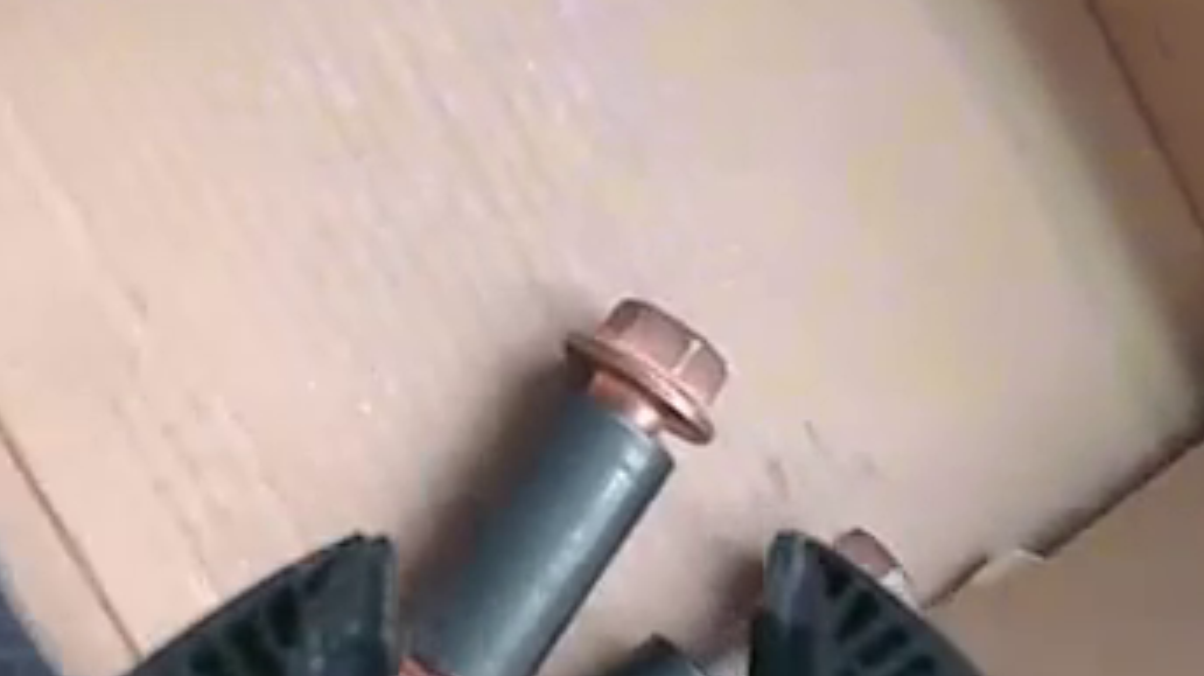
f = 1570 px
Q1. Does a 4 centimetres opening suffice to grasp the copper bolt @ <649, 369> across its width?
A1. yes

